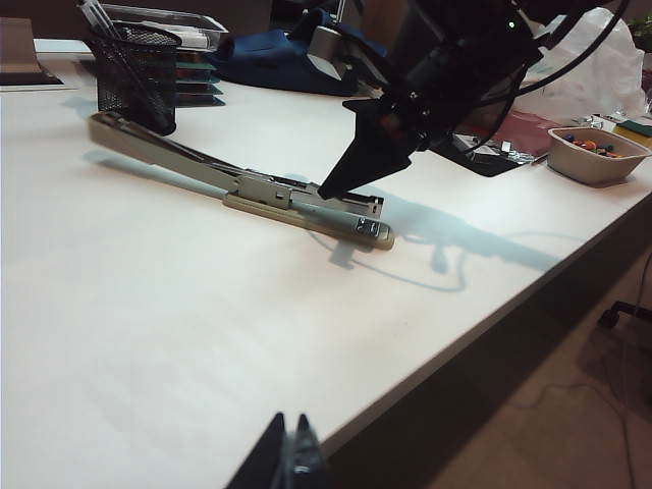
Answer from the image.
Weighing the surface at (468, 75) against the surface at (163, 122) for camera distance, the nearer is the surface at (468, 75).
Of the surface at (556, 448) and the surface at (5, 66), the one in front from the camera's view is the surface at (5, 66).
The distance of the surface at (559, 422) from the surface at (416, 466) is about 480 mm.
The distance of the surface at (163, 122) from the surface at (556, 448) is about 1222 mm.
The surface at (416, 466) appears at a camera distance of 1079 mm.
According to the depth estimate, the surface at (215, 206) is 421 mm from the camera.
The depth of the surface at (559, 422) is 1285 mm.
